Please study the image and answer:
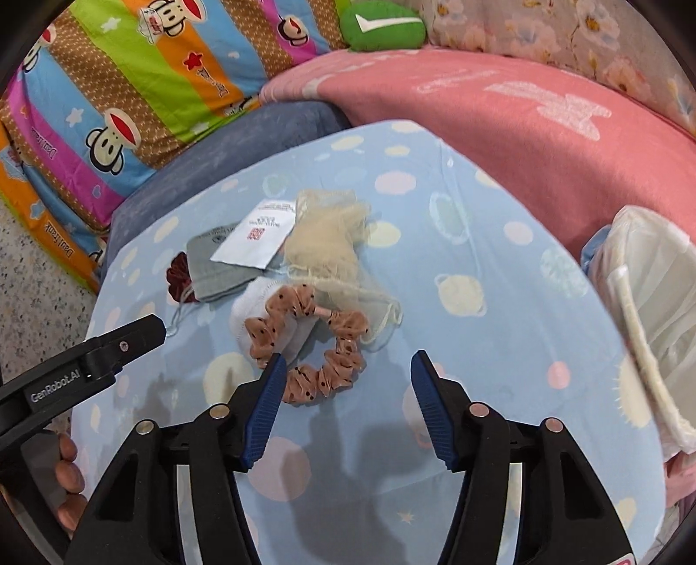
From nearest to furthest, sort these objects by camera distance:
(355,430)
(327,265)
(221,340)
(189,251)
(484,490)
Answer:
(484,490) < (355,430) < (327,265) < (221,340) < (189,251)

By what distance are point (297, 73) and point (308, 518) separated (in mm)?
1089

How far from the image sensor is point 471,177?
0.847 ft

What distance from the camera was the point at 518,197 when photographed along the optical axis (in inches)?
13.22

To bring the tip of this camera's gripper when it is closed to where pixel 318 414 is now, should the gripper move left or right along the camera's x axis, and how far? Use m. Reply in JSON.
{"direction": "left", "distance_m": 0.021}

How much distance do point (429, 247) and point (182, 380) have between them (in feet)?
0.82

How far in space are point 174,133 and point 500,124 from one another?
3.034 ft

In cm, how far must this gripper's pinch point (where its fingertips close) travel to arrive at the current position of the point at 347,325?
3.8

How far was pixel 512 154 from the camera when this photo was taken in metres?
0.30

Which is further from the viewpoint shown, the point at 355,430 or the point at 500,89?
the point at 500,89

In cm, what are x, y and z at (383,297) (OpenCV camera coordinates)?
(2.2, 0.3, 17.4)

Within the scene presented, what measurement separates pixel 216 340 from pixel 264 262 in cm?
8.2

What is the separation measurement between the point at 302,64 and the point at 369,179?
90.6 centimetres

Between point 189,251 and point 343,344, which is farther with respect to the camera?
point 189,251

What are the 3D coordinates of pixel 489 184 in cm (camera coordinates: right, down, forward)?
(15.1, -11.7, 24.7)

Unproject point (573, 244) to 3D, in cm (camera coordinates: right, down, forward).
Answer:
(32.4, -7.0, 28.6)

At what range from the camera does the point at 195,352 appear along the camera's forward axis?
216 millimetres

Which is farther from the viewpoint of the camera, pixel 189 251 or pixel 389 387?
pixel 189 251

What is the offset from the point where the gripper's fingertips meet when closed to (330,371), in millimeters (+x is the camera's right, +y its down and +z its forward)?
(-13, 13, 34)

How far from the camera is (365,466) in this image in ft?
0.45

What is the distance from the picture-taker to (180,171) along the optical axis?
1.948ft

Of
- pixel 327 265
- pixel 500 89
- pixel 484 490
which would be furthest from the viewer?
pixel 500 89

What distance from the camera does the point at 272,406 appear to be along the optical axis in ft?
0.31

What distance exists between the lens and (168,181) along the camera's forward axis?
57.7 cm

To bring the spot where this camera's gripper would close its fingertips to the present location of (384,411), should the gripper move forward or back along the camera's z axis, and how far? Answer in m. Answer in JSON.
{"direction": "forward", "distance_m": 0.026}

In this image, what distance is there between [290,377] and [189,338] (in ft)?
0.44

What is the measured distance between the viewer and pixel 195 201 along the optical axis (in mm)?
403
